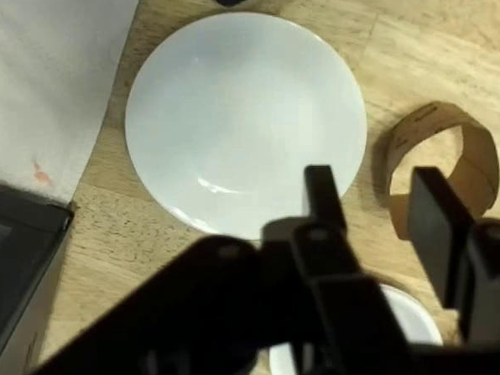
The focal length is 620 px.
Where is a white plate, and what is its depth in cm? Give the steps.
Position in the image: (245, 111)
Edges: (138, 175), (347, 66)
Size in pixels = √((347 − 138)² + (175 − 66)²) = 236 px
Real size ≈ 17.0 cm
Distance from the camera = focal length × real size ÷ size in pixels = 620 × 17.0 ÷ 236 = 44.7 cm
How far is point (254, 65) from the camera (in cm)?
42.7
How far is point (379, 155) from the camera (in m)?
0.462
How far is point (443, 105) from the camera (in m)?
0.443
